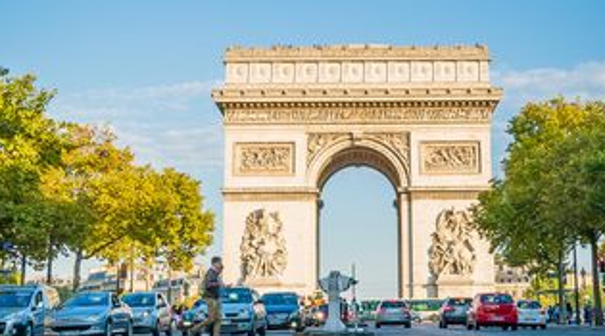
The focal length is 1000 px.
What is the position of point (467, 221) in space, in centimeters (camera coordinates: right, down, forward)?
(958, 312, 5751)

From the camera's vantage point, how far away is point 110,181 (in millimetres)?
56895

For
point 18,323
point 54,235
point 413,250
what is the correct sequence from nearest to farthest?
point 18,323 < point 54,235 < point 413,250

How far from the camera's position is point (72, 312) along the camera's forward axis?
26314mm

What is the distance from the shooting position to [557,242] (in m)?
47.9

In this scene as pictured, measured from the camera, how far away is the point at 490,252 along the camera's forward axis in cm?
5577

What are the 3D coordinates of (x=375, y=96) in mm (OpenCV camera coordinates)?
(4322, -4190, 59030)

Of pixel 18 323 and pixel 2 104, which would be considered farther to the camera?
pixel 2 104

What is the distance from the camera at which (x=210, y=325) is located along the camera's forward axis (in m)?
22.4

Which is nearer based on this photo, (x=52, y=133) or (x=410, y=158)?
(x=52, y=133)

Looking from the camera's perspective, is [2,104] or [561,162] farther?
[561,162]

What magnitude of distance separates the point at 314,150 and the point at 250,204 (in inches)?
195

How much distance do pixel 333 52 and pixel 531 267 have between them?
17705 mm

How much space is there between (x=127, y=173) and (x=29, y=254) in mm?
17094

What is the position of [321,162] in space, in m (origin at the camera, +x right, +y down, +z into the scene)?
(1.16, -0.34, 59.41)

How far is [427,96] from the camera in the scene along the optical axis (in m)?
59.0

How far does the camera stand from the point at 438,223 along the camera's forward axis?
57683mm

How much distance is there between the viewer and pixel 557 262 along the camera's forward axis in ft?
184

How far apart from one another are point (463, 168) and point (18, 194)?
31784 mm

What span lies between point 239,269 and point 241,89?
10725 mm

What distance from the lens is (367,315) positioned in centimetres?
5247

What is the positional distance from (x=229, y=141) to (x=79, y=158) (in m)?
8.60

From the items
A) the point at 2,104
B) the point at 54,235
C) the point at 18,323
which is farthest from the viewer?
the point at 54,235
